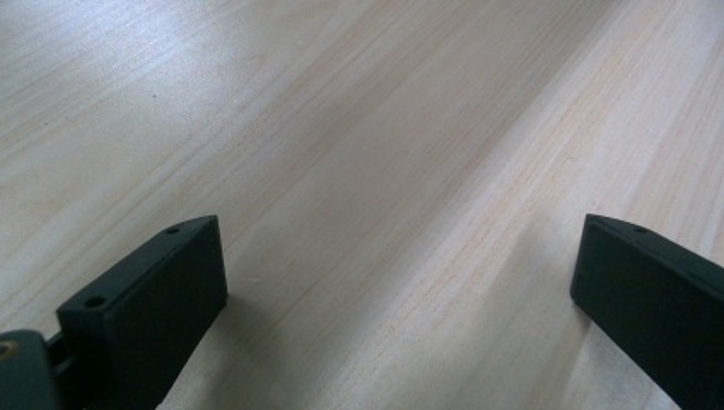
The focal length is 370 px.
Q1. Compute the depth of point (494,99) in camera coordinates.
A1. 15.2 centimeters

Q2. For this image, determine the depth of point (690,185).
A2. 13.3 centimeters

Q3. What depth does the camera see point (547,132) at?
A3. 14.4 centimeters

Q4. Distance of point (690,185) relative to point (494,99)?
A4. 7.6 centimeters

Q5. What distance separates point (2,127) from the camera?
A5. 14.4 centimeters

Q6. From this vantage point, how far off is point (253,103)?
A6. 15.0 centimeters

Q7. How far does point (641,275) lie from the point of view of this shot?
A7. 7.4 centimeters

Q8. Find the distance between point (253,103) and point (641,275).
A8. 13.7 centimeters

